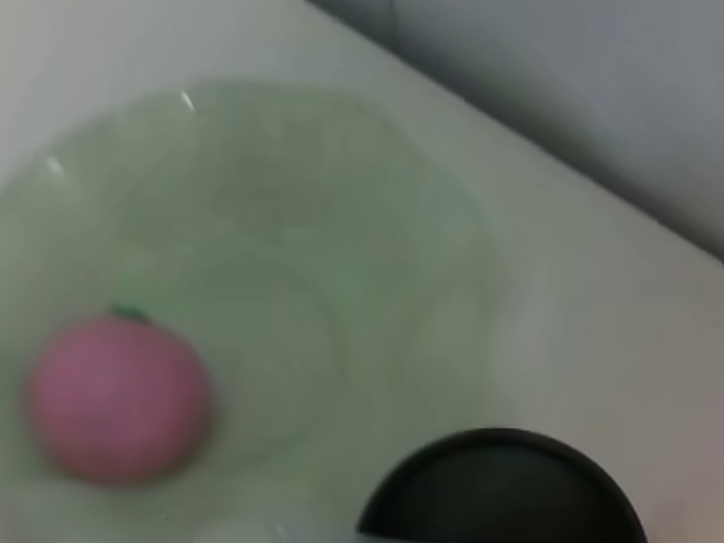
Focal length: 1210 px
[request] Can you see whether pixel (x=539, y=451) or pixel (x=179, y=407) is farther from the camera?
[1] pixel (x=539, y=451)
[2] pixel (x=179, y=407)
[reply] 2
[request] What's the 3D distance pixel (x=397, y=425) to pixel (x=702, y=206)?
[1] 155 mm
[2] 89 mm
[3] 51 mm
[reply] 1
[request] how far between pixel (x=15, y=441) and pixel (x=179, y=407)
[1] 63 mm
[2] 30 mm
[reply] 1
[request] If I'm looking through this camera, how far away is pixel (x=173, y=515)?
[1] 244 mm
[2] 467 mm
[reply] 2
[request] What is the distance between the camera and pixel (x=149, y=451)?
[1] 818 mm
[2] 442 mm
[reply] 2
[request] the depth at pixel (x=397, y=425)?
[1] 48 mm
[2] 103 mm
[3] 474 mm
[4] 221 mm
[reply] 3
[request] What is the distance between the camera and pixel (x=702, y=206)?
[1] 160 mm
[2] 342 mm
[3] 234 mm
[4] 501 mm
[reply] 4
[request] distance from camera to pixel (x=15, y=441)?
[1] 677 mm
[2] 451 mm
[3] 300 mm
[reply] 2
